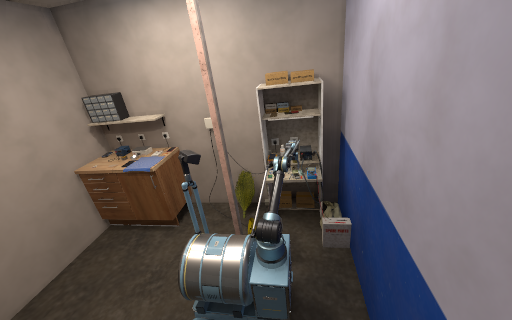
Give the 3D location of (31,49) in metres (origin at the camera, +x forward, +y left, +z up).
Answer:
(2.134, 2.176, 1.071)

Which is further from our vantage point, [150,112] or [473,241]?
[150,112]

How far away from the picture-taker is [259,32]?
2.096 metres

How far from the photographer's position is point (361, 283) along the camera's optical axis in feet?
5.793

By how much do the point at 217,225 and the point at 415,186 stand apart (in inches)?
87.24

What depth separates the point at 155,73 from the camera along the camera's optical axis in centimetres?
243.1

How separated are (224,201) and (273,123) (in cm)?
132.8

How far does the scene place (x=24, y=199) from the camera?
6.672 ft

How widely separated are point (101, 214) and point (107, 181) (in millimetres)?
575

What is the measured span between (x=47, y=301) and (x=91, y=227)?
81.0 cm

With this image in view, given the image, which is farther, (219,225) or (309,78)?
(219,225)

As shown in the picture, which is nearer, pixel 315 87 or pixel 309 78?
pixel 309 78

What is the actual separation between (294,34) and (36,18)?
2552mm

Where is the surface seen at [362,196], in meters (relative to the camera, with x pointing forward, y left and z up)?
(1.634, -0.790, -0.271)

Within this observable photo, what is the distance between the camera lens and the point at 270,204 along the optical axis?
1.418 m

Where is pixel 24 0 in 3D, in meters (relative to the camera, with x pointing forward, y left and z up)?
(2.017, 2.120, 1.460)

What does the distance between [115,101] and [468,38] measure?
292.2 cm

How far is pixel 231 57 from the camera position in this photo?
2233 millimetres

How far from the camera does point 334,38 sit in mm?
2021

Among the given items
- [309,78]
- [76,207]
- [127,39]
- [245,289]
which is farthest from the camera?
[76,207]

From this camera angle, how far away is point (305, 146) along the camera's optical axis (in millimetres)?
2367

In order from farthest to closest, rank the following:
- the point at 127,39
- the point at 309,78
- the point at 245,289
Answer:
the point at 127,39
the point at 309,78
the point at 245,289

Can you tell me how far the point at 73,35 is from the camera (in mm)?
2391
